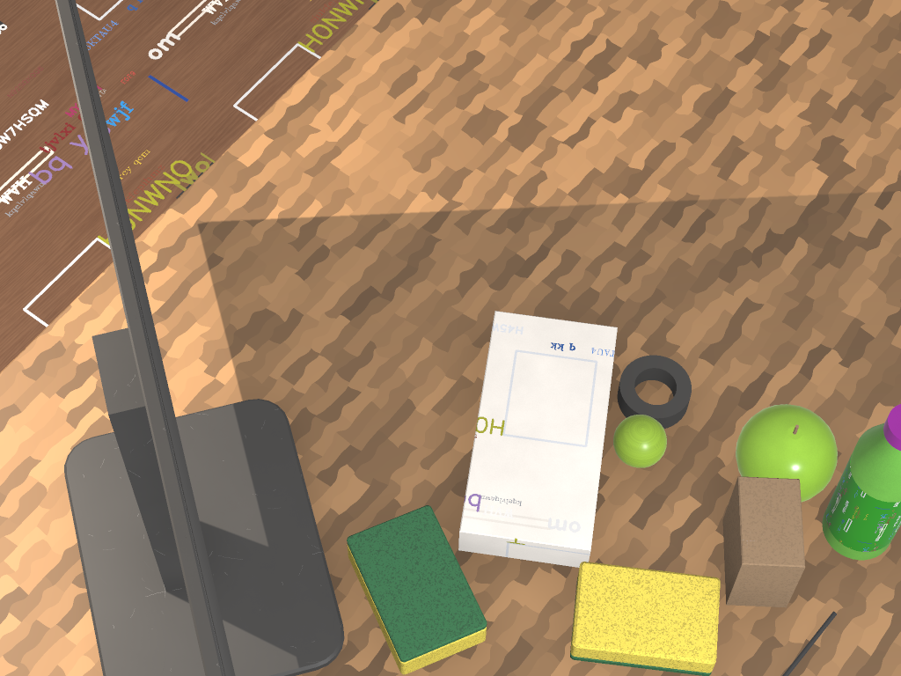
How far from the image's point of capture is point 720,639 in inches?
49.81

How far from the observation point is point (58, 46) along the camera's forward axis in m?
2.36

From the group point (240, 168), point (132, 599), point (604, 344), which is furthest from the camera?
point (240, 168)

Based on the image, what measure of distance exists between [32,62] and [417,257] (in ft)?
3.62

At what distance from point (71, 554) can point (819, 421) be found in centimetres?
55.1

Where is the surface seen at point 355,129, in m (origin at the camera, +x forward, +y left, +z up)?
(1.488, 0.080, 0.174)

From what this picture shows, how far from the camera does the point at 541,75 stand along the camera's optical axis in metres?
1.52

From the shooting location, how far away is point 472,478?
1.29 metres

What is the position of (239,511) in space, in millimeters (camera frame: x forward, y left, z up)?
(1299, 154, -127)

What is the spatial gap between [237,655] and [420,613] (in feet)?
0.43

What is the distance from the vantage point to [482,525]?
127.0cm

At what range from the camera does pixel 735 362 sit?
1380 millimetres

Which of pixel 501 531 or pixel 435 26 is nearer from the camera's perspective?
pixel 501 531

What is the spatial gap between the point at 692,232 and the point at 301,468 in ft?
1.24

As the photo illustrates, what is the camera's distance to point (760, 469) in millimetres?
1276

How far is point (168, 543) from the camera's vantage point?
1.20m
